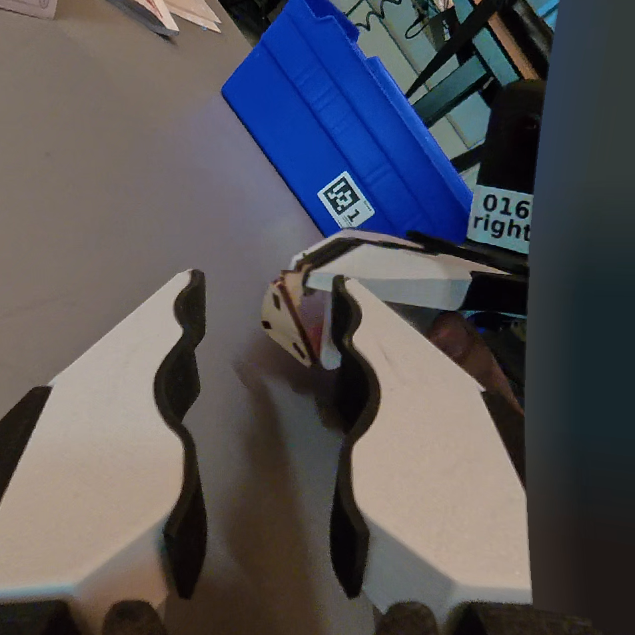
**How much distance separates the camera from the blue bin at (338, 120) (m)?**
Somewhere near 0.409m.

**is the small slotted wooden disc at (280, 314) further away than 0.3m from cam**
No

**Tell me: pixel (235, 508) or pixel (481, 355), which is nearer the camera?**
Pixel (235, 508) is the nearer one.

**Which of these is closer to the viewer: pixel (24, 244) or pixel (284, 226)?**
Pixel (24, 244) is closer to the camera.

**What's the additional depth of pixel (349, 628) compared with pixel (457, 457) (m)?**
0.123m, approximately.

